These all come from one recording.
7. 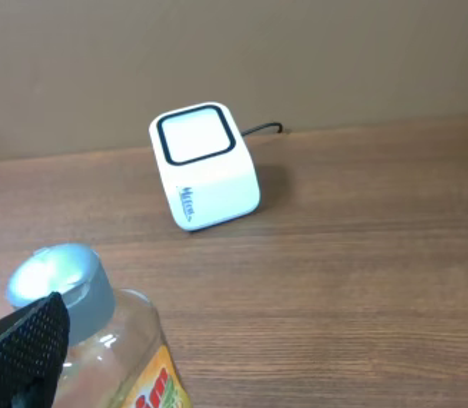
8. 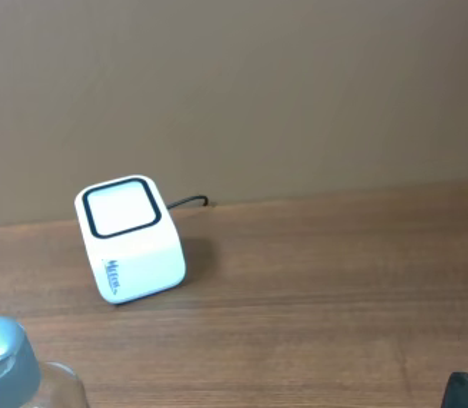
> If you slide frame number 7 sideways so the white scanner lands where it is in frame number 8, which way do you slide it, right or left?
Left.
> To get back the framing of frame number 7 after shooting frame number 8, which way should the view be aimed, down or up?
Down.
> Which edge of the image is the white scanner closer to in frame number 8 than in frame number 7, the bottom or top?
Bottom.
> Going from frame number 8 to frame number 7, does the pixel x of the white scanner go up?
Yes.
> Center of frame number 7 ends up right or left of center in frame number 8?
Left.
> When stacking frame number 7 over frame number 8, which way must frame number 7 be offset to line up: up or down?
Down.
